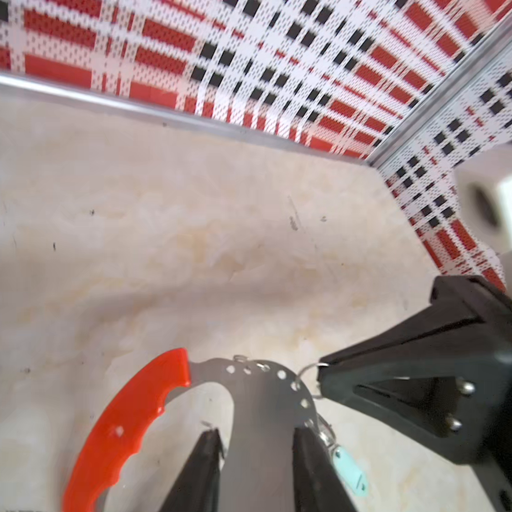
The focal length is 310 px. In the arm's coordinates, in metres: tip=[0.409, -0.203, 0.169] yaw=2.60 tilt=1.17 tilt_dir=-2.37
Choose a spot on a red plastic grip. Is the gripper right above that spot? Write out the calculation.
Red plastic grip: pixel (125, 436)
Where the gripper would land: (130, 487)
Gap right in the image ≈ -0.021 m
Gap up in the image ≈ 0.017 m
Image right, in the arm's axes = (cos(yaw), sin(yaw)) = (cos(2.60), sin(2.60)) = (-0.857, 0.516)
Image up, in the arm's axes = (-sin(yaw), cos(yaw)) = (-0.516, -0.857)
Move = gap right × image right + gap up × image up = -0.021 × (-0.857, 0.516) + 0.017 × (-0.516, -0.857) = (0.009, -0.025) m
Goal = tip + move = (0.409, -0.203) + (0.009, -0.025) = (0.418, -0.228) m
Distance to move = √(0.009² + (-0.025)²) = 0.027 m
Lined up (within 0.02 m)? 0.027 ≥ 0.02, so no
